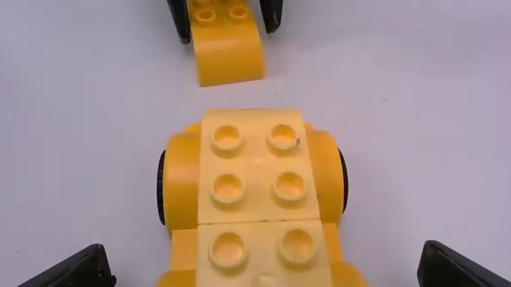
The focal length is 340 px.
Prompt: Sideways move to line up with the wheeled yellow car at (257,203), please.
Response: Left: 0.2 cm

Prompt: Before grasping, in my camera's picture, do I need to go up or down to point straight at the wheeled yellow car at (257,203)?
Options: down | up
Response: up

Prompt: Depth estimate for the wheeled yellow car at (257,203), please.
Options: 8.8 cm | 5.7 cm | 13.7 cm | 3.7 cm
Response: 8.8 cm

